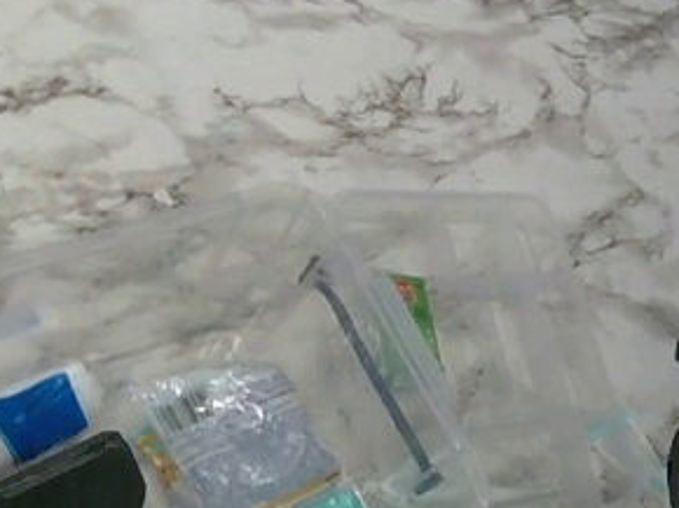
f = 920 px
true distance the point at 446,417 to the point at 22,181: 25.6 centimetres
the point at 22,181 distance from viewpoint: 48.6 centimetres
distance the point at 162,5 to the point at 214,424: 28.3 centimetres
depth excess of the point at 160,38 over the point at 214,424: 15.6 centimetres
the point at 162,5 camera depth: 57.5 centimetres
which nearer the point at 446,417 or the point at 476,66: The point at 446,417
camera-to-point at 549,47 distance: 69.0 centimetres
